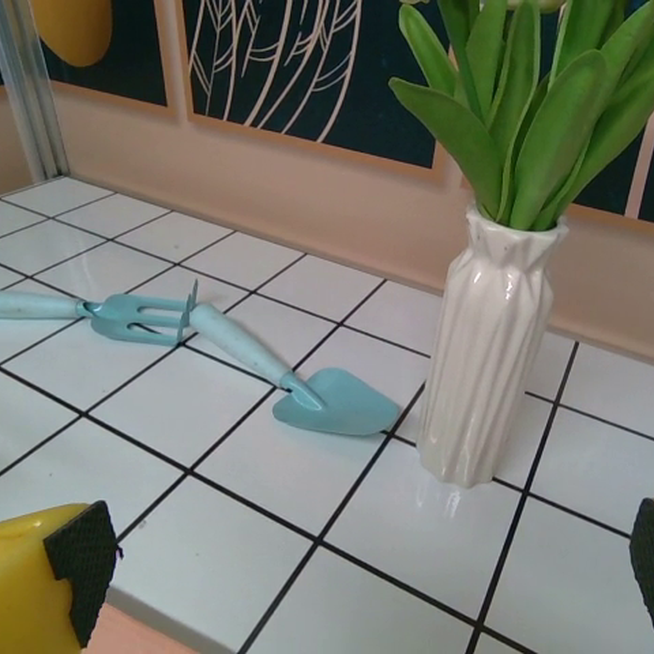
Query: For alignment with the teal trowel at (335, 402), would you move the gripper left or right? Return JSON.
Result: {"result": "left"}
Query: The teal trowel at (335, 402): still ahead of the fingertips after they advance 500 mm in the direction they face? Return JSON.
Result: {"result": false}
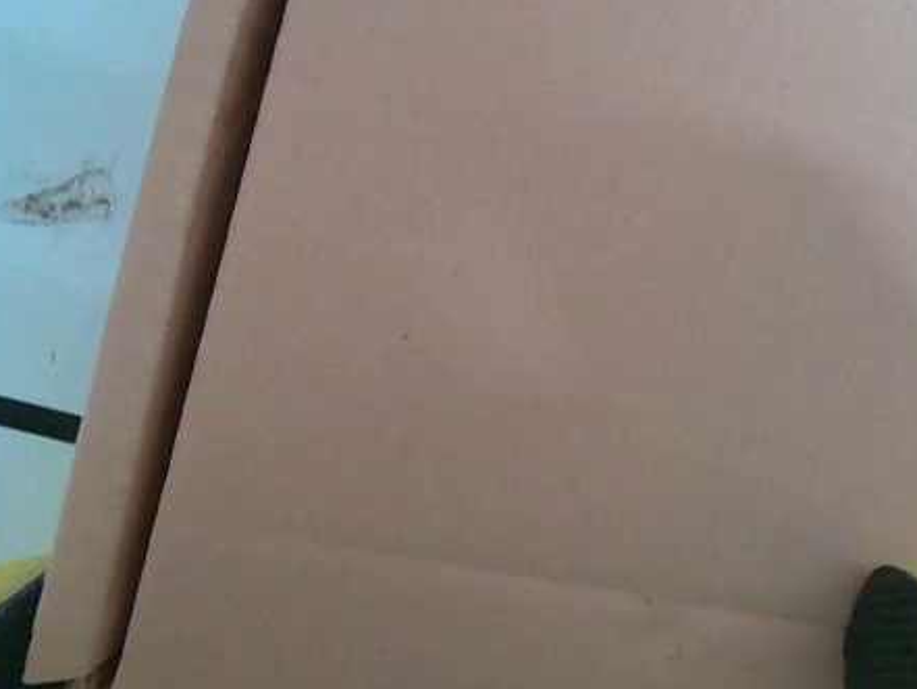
Query: For alignment with the box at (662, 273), would you move the gripper left or right? Return JSON.
Result: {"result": "right"}
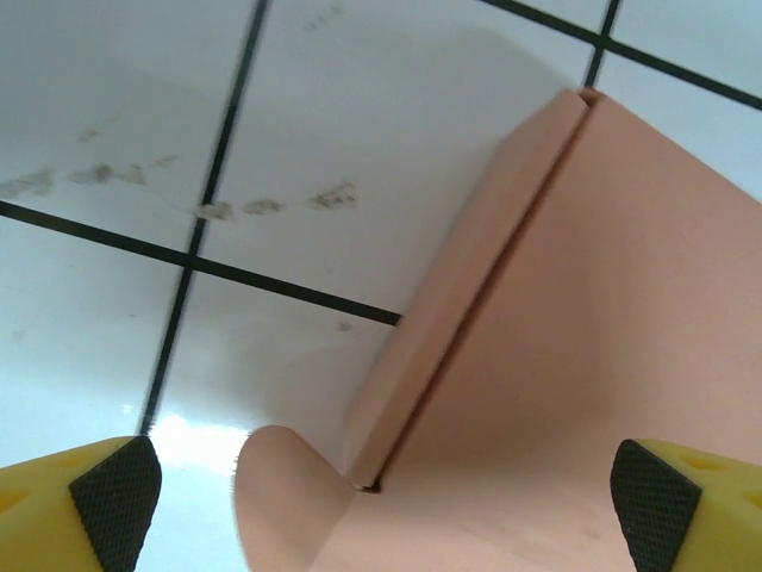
Query: For alignment with the box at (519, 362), would you move the gripper left or right? Return JSON.
Result: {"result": "right"}
